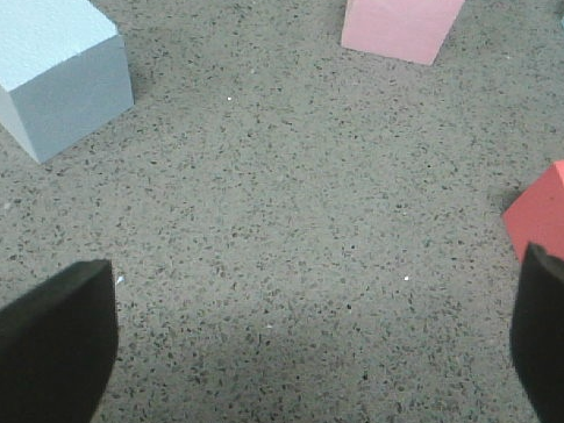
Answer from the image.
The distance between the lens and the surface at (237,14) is 0.37 m.
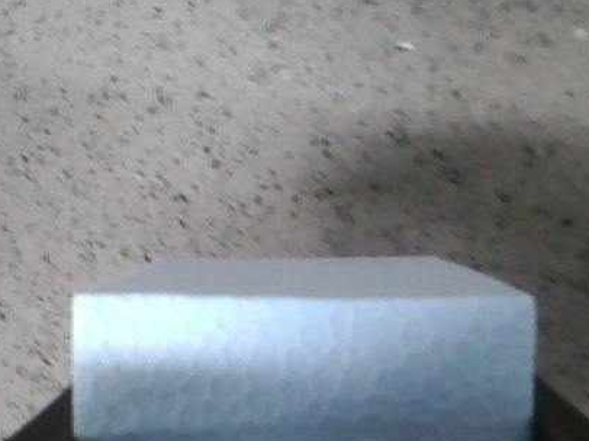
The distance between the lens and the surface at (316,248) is 0.21 m.
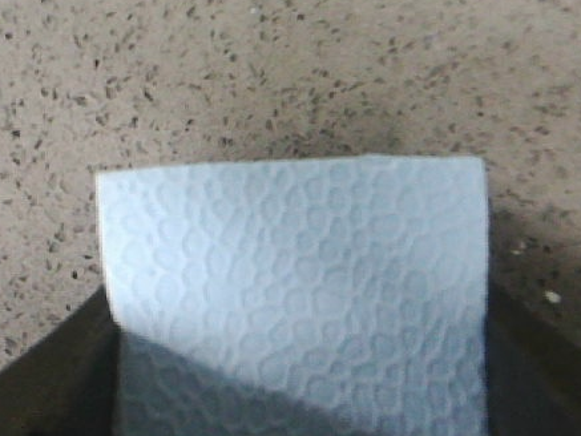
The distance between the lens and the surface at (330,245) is 0.10 m.
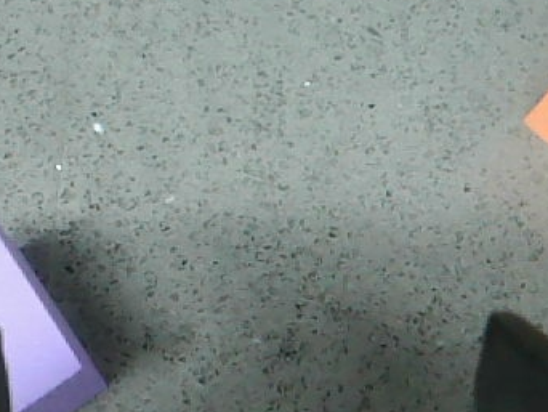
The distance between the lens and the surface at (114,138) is 0.30 m.
